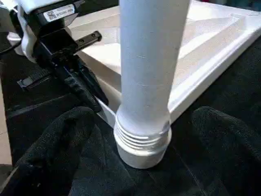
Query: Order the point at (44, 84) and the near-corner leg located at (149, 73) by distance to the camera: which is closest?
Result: The near-corner leg located at (149, 73)
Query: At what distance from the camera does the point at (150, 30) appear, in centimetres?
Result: 8.1 centimetres
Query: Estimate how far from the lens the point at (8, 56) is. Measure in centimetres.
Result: 34.1 centimetres
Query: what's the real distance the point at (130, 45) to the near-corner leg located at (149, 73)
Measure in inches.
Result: 0.8 inches
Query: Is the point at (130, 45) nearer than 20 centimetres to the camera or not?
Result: Yes
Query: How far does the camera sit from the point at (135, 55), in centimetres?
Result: 9.2 centimetres
